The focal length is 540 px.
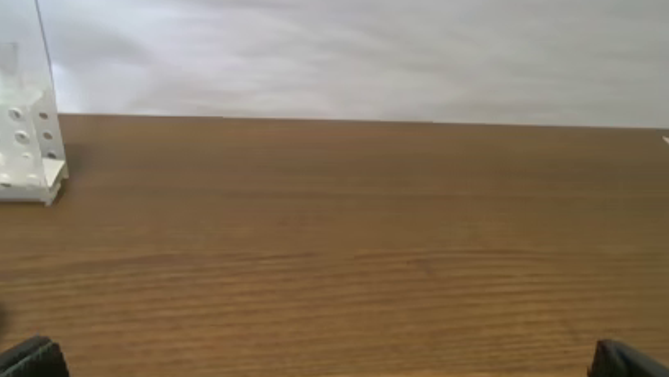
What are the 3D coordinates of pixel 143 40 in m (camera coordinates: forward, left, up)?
(0.565, 0.201, 0.156)

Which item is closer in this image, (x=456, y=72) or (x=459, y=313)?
(x=459, y=313)

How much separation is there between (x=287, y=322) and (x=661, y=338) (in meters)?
0.254

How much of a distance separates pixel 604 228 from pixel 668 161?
0.683 ft

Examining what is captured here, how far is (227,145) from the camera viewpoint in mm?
556

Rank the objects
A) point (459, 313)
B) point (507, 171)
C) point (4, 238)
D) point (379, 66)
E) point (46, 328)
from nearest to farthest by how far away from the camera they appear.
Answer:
1. point (46, 328)
2. point (459, 313)
3. point (4, 238)
4. point (507, 171)
5. point (379, 66)

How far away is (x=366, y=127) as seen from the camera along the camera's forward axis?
24.63 inches

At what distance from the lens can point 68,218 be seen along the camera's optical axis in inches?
16.66

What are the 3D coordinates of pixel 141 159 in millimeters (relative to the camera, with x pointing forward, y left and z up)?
(517, 186, 28)

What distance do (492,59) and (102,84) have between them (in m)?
0.438

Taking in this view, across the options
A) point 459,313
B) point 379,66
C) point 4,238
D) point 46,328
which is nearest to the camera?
point 46,328

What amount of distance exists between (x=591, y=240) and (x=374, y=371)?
0.252m

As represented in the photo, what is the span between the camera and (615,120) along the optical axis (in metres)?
0.689

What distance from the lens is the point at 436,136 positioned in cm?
62.0

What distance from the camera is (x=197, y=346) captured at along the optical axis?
32.1 centimetres

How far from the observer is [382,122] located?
0.644 m

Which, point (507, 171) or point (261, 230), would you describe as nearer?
point (261, 230)

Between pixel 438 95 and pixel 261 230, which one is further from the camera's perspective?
pixel 438 95

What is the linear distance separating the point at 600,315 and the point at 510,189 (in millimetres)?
175

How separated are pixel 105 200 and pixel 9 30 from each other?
0.237m

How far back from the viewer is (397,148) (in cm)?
58.5

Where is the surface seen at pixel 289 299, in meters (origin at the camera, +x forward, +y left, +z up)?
(0.365, 0.031, -0.076)

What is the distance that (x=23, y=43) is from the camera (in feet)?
1.804
